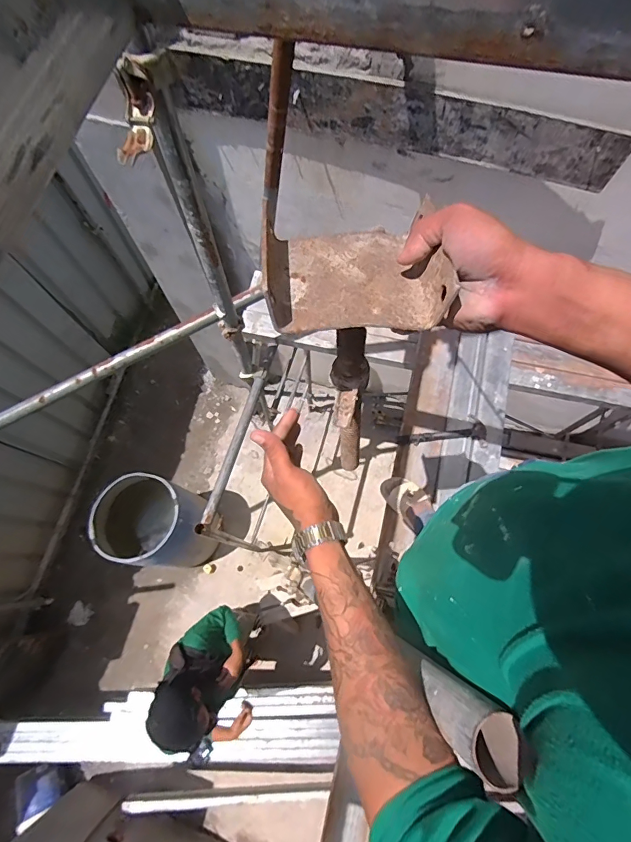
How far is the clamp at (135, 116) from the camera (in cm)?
65.8
